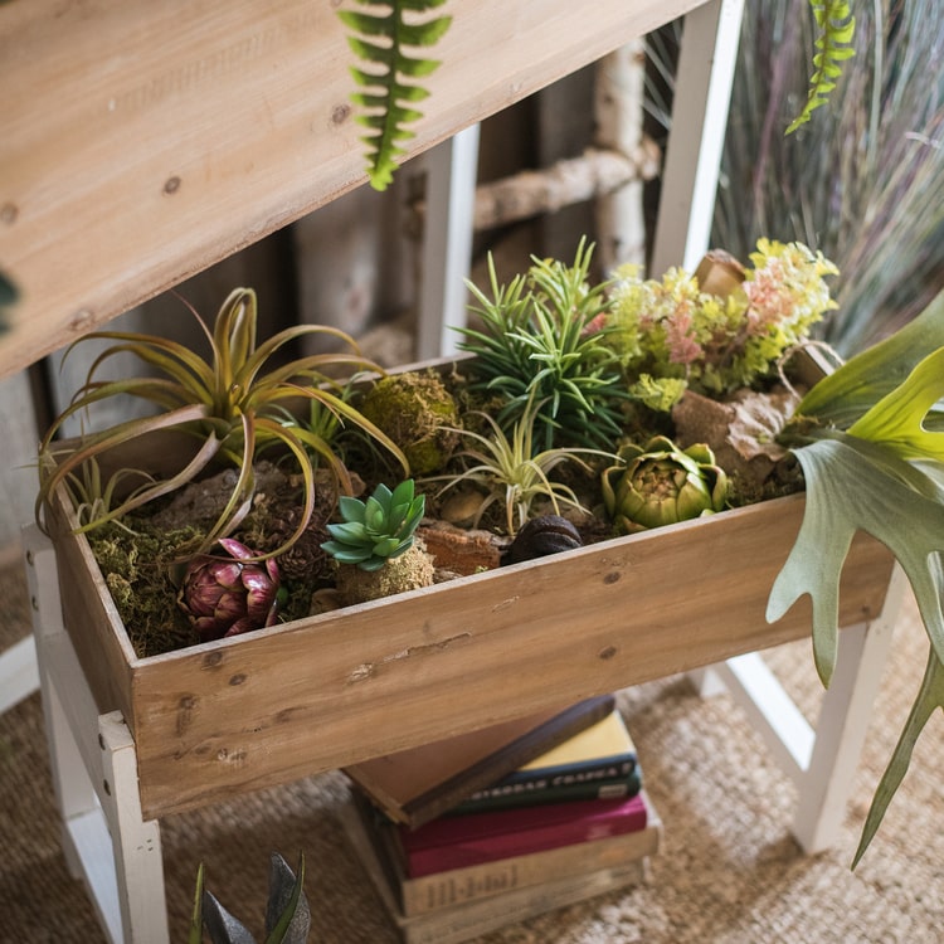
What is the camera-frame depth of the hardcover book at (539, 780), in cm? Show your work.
Edges: (452, 813), (620, 714)
True size across the view ≈ 22.5 cm
Apparent size = √((620 - 452)² + (813 - 714)²) = 195 px
Focal length ≈ 1250 px
Distance = focal length × true size / apparent size = 1250 × 22.5 / 195 = 144.2 cm
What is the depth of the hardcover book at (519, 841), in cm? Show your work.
Edges: (400, 855), (643, 803)
True size across the view ≈ 28.6 cm
Apparent size = √((643 - 400)² + (855 - 803)²) = 249 px
Distance = focal length × true size / apparent size = 1250 × 28.6 / 249 = 143.6 cm
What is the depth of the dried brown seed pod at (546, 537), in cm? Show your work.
Edges: (500, 559), (581, 538)
True size across the view ≈ 7.7 cm
Apparent size = √((581 - 500)² + (559 - 538)²) = 84 px
Distance = focal length × true size / apparent size = 1250 × 7.7 / 84 = 114.6 cm
